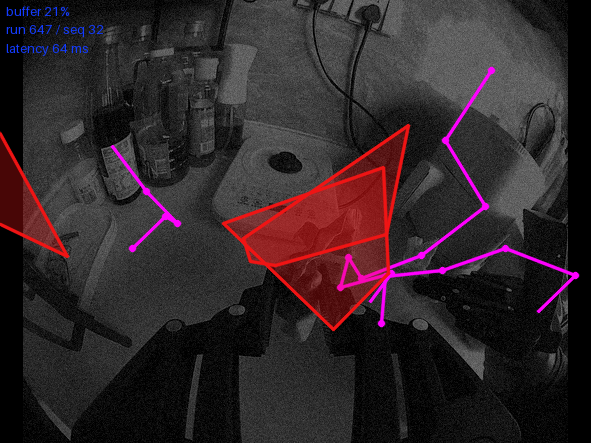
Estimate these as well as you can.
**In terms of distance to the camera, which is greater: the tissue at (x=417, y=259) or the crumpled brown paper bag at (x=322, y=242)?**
the tissue

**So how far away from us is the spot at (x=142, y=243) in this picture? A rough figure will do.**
0.21 m

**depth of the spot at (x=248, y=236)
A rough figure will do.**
0.26 m

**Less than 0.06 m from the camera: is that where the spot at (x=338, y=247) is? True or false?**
false

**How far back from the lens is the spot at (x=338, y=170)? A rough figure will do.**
0.43 m

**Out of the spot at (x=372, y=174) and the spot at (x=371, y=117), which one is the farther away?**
the spot at (x=372, y=174)

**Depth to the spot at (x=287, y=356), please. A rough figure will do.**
0.17 m

